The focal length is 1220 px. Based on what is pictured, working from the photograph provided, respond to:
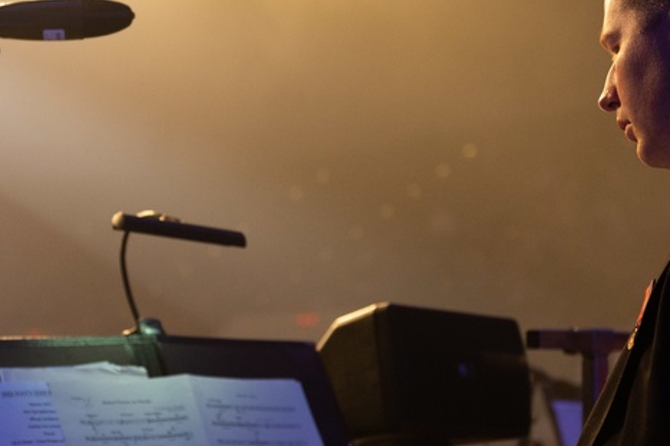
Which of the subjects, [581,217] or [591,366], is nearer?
[591,366]

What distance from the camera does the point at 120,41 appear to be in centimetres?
1102

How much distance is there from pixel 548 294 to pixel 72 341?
429 inches

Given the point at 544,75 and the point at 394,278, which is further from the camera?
the point at 394,278

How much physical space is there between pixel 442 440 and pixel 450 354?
212 mm

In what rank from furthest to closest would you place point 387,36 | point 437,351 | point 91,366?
1. point 387,36
2. point 437,351
3. point 91,366

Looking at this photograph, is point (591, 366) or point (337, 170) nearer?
point (591, 366)

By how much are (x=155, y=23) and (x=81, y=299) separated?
5184mm

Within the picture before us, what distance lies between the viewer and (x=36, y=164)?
13316mm

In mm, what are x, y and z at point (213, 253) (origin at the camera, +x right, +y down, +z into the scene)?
(-1511, 385, 15159)

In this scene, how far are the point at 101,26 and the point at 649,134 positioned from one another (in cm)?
120

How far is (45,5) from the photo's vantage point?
2375mm

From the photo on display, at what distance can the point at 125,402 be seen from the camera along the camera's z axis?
217 cm

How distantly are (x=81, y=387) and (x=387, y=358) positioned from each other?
950 mm

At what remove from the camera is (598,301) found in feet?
40.0

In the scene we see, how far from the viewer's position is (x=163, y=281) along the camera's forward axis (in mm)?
15027

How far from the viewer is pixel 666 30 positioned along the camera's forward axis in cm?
164

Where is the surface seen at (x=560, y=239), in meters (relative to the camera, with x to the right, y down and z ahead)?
(2.20, 0.17, 12.19)

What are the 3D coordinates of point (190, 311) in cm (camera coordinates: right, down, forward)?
(-180, 110, 1516)

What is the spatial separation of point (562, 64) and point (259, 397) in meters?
8.52

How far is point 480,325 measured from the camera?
312 centimetres

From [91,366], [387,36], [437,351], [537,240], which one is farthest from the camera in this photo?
[537,240]

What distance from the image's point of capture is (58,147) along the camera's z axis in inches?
513
